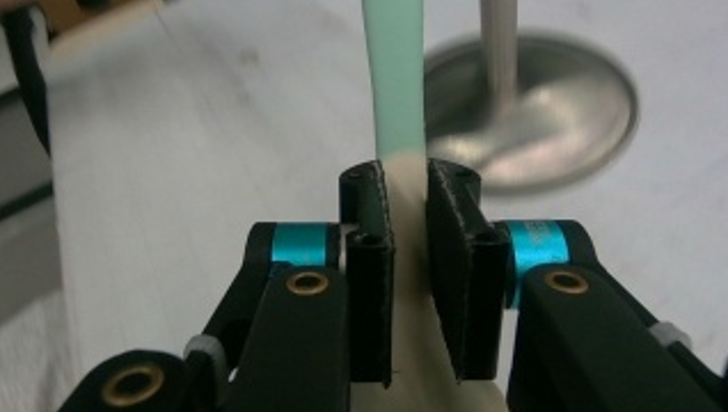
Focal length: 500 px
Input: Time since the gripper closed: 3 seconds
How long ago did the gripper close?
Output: 3 seconds ago
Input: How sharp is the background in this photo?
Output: The background is blurry and out of focus.
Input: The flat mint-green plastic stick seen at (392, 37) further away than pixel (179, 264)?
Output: no
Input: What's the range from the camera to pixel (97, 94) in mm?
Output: 457
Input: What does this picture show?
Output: A black robotic gripper holds a long mint-green and cream object above a pale tabletop, with a round, shiny metal base and pole behind it.
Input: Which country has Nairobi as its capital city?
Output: Kenya
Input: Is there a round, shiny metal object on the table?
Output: Yes, a round, shiny metal base is on the table.
